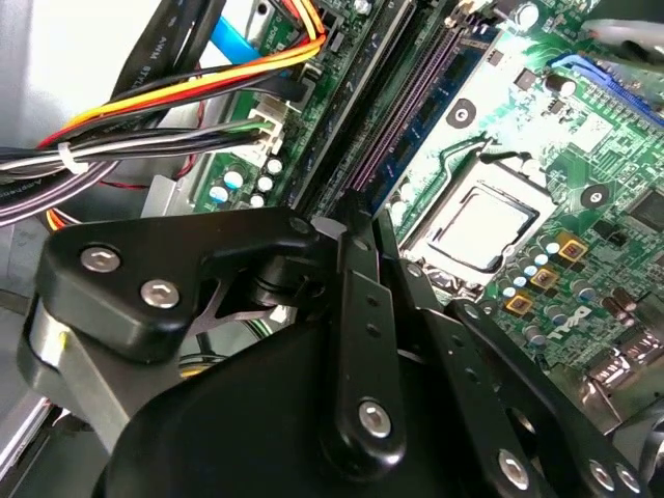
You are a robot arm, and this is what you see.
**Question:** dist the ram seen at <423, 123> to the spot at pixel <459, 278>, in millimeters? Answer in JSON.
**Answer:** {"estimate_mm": 82}

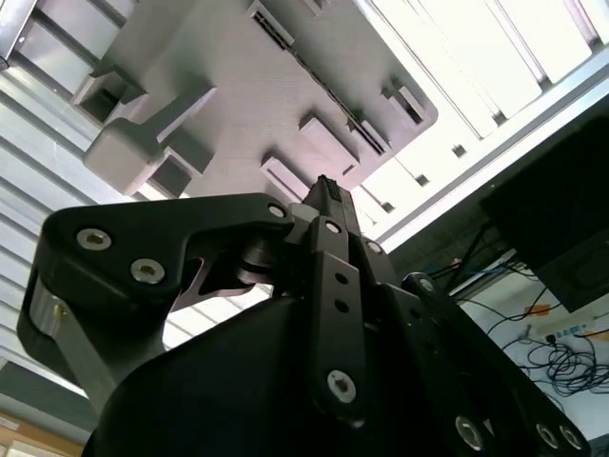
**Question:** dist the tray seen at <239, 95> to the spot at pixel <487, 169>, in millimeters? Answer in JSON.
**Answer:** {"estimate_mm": 223}

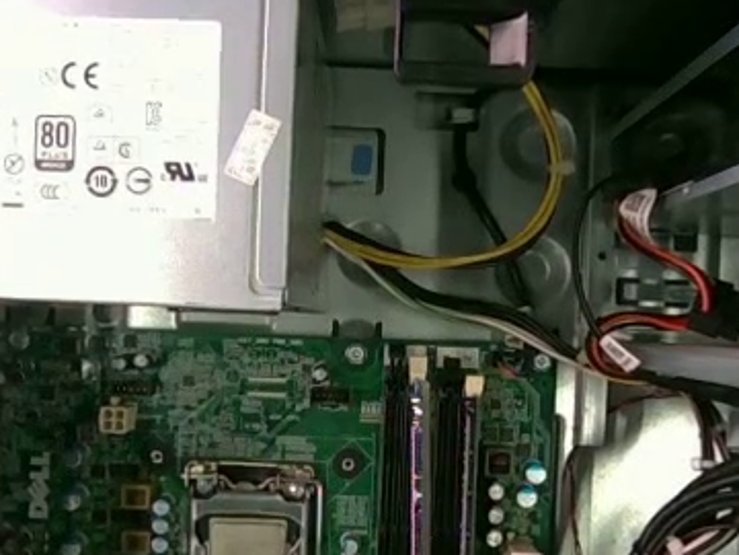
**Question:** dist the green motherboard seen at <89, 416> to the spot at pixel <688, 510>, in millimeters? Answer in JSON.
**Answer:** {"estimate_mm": 224}

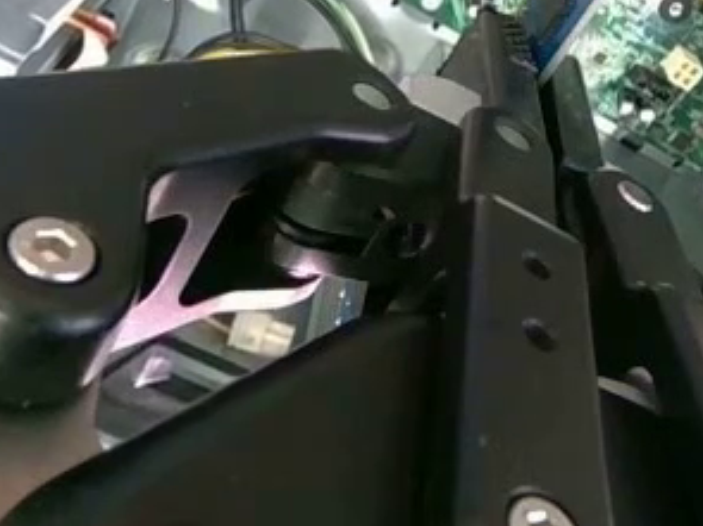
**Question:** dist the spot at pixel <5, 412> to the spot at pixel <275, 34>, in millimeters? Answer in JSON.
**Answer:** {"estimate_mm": 288}

